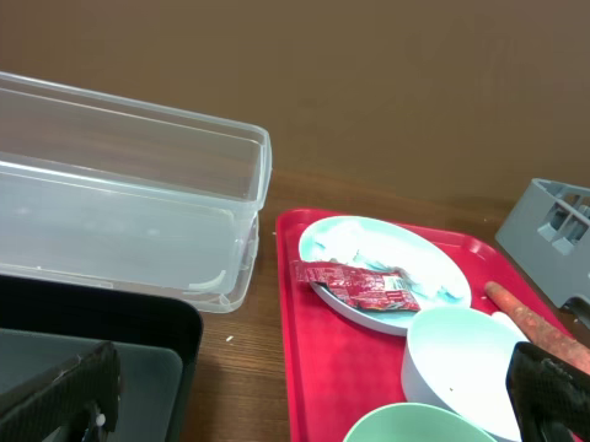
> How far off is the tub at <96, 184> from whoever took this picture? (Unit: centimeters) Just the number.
27.2
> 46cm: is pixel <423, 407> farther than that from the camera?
no
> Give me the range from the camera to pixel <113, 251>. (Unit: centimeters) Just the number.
31.0
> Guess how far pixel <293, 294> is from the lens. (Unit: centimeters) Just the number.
37.4
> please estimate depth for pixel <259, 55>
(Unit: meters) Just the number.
0.539
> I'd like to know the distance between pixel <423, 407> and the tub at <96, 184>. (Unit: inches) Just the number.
9.9
